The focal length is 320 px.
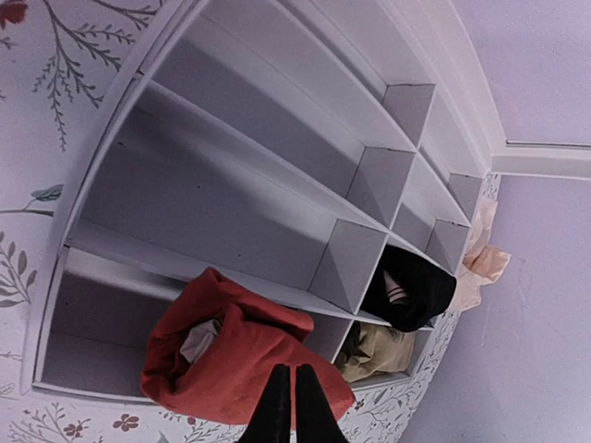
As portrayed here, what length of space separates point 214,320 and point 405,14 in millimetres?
203

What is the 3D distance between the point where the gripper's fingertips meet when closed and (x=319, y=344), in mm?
107

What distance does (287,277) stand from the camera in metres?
0.203

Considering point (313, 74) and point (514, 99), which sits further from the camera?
point (514, 99)

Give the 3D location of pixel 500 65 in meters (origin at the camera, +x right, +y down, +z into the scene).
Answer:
(0.279, -0.205, 0.327)

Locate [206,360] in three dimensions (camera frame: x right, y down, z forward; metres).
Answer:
(-0.029, 0.048, 0.095)

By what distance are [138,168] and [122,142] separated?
0.047 ft

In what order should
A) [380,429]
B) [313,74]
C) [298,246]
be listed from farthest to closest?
[380,429] > [298,246] > [313,74]

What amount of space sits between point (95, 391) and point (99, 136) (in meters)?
0.096

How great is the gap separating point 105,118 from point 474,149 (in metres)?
0.304

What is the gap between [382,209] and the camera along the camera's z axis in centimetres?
20.0

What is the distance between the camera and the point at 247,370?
10.0cm

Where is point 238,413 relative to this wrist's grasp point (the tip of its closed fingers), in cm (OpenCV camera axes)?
(-2.0, 2.0, 0.5)

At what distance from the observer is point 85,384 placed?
0.095 meters

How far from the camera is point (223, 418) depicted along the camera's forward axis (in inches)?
3.88

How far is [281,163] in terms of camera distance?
0.426ft

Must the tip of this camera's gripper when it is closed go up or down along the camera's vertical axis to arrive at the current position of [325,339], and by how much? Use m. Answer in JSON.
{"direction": "down", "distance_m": 0.027}

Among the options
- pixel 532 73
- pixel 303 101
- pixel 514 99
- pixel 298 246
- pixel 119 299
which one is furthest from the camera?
pixel 514 99

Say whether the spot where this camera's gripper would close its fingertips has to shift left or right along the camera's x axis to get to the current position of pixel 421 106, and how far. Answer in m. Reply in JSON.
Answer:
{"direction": "right", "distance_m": 0.092}

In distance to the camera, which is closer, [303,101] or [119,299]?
[119,299]

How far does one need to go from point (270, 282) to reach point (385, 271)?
0.103 m

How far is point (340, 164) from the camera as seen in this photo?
214 millimetres

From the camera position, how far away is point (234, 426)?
0.683 feet

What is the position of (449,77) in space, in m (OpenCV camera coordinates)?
(0.122, -0.109, 0.209)

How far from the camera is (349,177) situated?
0.731 feet

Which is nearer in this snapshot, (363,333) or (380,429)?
(363,333)

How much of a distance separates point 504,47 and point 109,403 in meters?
0.486
